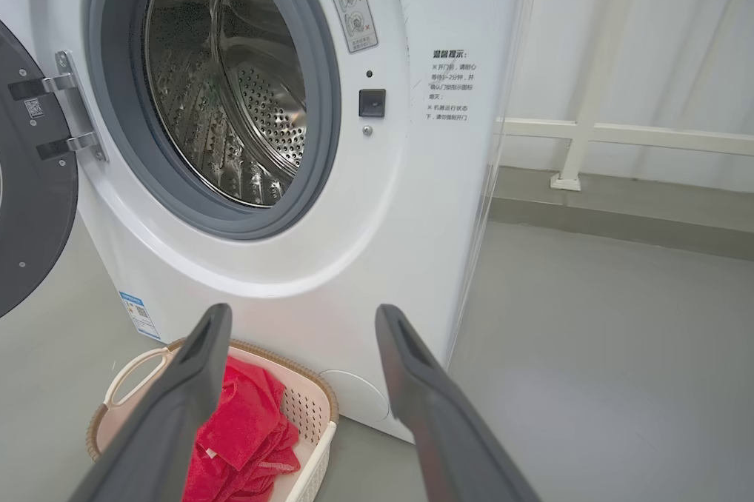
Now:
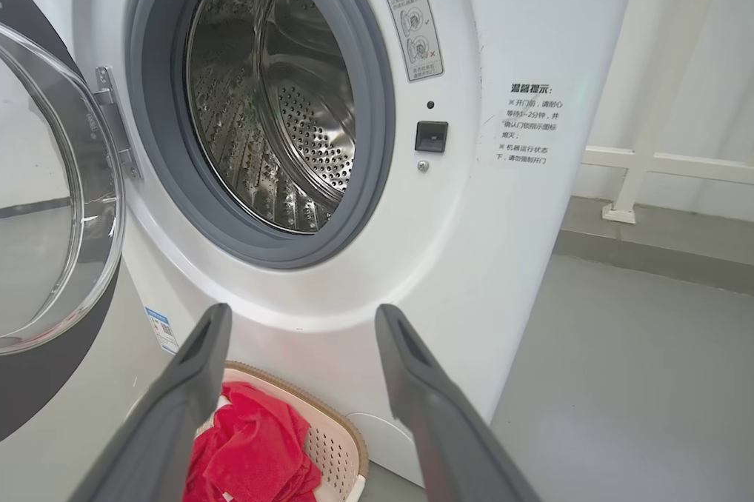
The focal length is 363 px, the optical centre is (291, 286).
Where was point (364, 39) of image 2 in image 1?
[306, 16]
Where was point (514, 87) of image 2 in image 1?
[435, 53]
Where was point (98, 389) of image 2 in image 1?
[78, 376]
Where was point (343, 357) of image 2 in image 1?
[310, 318]
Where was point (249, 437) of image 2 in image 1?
[227, 398]
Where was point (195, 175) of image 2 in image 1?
[160, 155]
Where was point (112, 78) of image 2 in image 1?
[72, 63]
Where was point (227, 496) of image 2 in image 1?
[210, 452]
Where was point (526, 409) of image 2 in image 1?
[483, 362]
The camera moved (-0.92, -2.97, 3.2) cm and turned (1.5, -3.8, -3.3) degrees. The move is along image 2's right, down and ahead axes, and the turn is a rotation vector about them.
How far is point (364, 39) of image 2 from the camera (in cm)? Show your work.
Same point in image 1: (306, 16)
Lens distortion: small
With the camera's turn undone = (306, 16) rotated by (-1.5, 3.8, 3.3) degrees = (345, 31)
Shift in x = 345 − 364 = -19 px
Pixels from centre = 345 − 291 = 54 px
Depth = (focal length × move right − pixels from centre × move ahead) / shift = (363 × (-0.92) − 54 × 3.2) / (-19) = (-333.96 − 172.8) / (-19) = -506.76 / (-19) = 26.7 cm
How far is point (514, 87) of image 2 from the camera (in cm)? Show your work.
Same point in image 1: (435, 53)
Lens distortion: small
With the camera's turn undone = (435, 53) rotated by (-1.5, 3.8, 3.3) degrees = (474, 69)
Shift in x = 474 − 514 = -40 px
Pixels from centre = 474 − 291 = 183 px
Depth = (focal length × move right − pixels from centre × move ahead) / shift = (363 × (-0.92) − 183 × 3.2) / (-40) = (-333.96 − 585.6) / (-40) = -919.56 / (-40) = 23.0 cm
